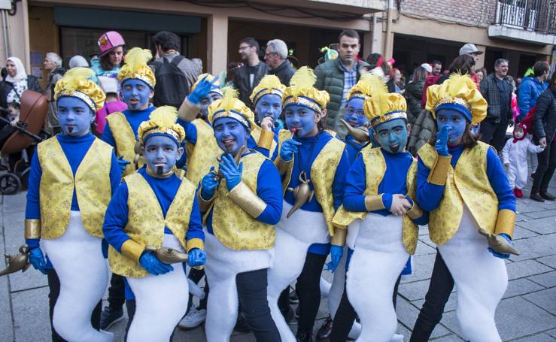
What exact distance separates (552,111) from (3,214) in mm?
7465

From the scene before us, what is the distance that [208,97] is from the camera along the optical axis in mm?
3691

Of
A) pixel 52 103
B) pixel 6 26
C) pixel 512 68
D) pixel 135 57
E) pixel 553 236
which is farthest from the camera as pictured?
pixel 512 68

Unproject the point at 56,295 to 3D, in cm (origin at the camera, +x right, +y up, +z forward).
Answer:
(-126, -71, 270)

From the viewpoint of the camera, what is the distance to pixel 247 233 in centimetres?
265

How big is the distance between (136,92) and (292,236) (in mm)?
1461

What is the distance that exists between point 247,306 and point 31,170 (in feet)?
4.69

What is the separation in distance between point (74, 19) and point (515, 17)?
12.7m

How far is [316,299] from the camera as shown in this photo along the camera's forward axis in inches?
121

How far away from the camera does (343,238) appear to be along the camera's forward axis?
2873 millimetres

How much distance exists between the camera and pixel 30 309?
3.50m

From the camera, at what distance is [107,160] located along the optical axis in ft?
9.02

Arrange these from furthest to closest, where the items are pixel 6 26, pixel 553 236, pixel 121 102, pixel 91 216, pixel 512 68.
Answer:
pixel 512 68
pixel 6 26
pixel 553 236
pixel 121 102
pixel 91 216

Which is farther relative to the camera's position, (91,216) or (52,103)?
(52,103)

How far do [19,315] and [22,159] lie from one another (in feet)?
13.4

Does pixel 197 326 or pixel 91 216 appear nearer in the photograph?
pixel 91 216

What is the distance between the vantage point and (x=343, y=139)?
443 cm

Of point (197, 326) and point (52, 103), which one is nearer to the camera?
point (197, 326)

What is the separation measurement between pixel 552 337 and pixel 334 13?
9388 mm

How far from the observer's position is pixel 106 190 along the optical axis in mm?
2752

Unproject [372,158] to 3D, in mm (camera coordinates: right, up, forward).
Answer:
(551, 70, 2766)

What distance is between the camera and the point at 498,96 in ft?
24.2

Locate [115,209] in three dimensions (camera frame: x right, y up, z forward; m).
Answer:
(-0.83, -0.20, 2.42)
